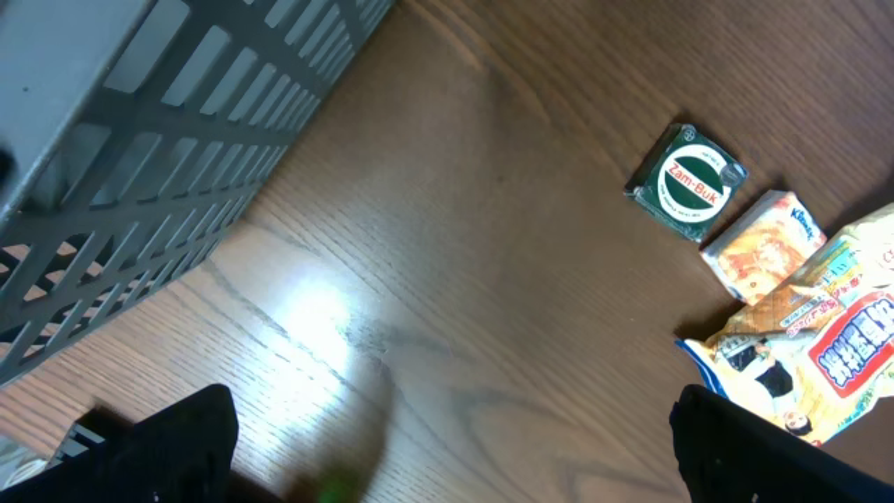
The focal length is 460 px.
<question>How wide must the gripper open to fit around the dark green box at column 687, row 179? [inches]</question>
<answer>2.6 inches</answer>
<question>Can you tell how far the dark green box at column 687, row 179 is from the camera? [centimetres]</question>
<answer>32.7 centimetres</answer>
